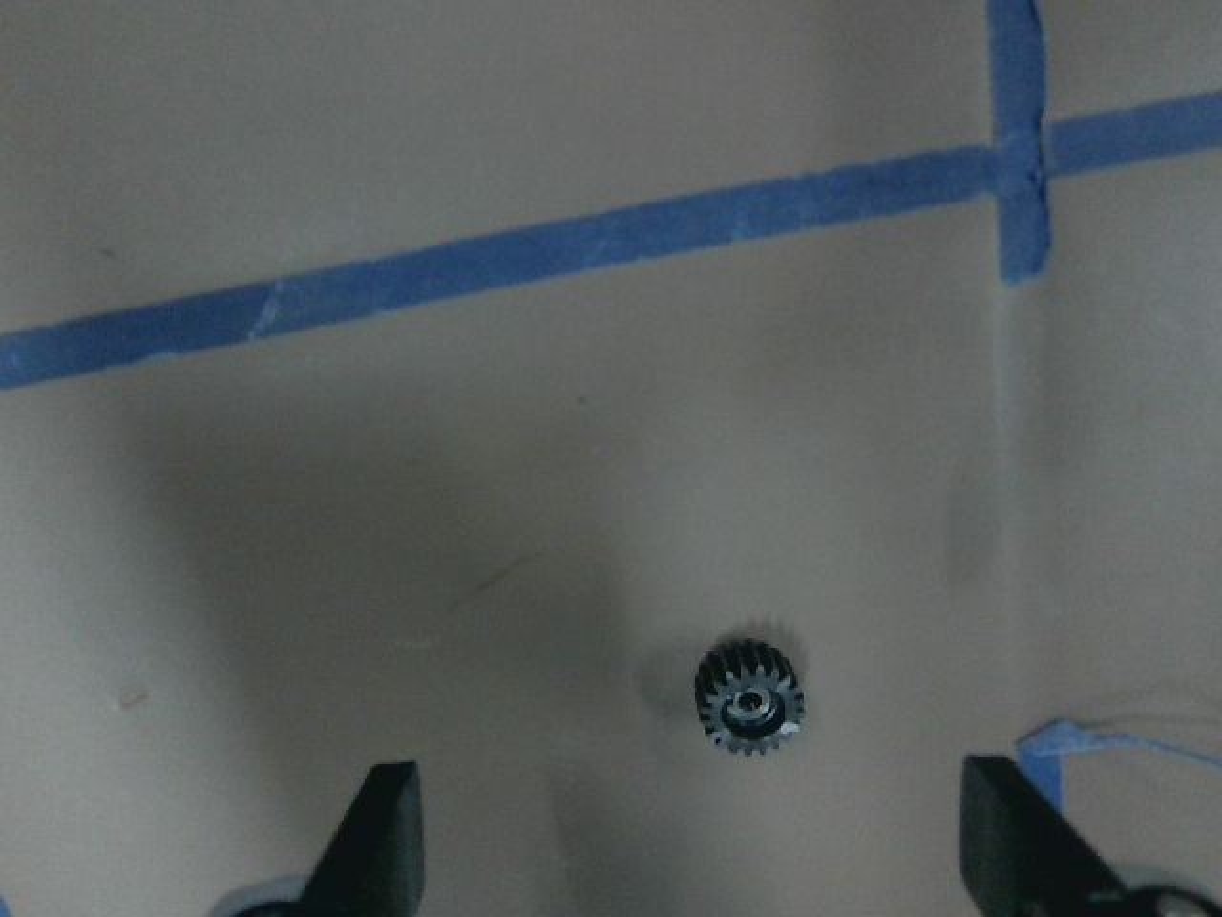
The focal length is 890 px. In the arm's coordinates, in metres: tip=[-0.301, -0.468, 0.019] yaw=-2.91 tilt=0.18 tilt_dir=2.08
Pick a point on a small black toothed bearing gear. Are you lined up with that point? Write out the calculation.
Small black toothed bearing gear: pixel (749, 696)
Going straight down, the gripper lands at: (666, 686)
Offset right in the image ≈ 0.017 m
Offset up in the image ≈ -0.002 m
Image right, in the arm's axes = (cos(yaw), sin(yaw)) = (cos(-2.91), sin(-2.91)) = (-0.973, -0.230)
Image up, in the arm's axes = (-sin(yaw), cos(yaw)) = (0.230, -0.973)
Move = offset right × image right + offset up × image up = 0.017 × (-0.973, -0.230) + (-0.002) × (0.230, -0.973) = (-0.017, -0.002) m
Target = tip + move = (-0.301, -0.468) + (-0.017, -0.002) = (-0.318, -0.470) m
Distance to move = √((-0.017)² + (-0.002)²) = 0.017 m
Lined up (within 0.02 m)? 0.017 < 0.02, so yes
